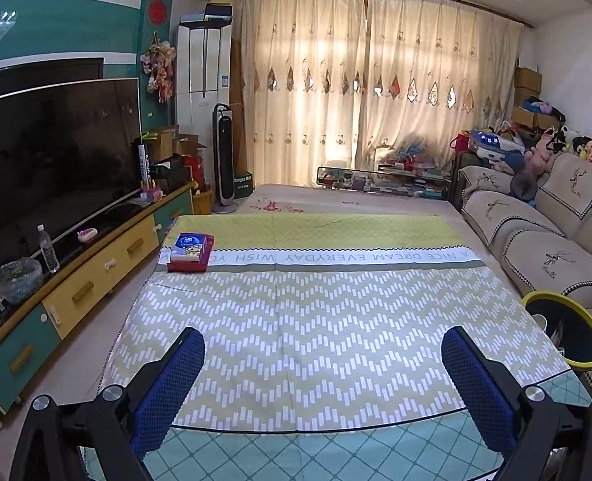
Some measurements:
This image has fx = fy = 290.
1. depth of the surface at column 241, row 5 relative to the surface at column 394, row 458, how much more
(Unit: feet)
6.9 ft
